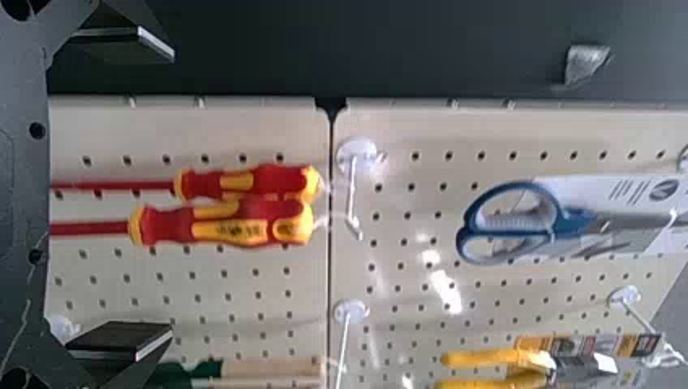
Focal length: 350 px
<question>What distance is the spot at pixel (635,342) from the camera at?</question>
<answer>About 312 mm.</answer>
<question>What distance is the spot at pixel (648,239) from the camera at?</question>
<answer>About 256 mm.</answer>
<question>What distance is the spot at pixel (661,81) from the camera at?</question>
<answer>About 309 mm.</answer>
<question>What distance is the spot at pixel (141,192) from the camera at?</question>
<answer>About 283 mm.</answer>
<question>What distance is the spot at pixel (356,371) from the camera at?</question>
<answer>About 418 mm.</answer>
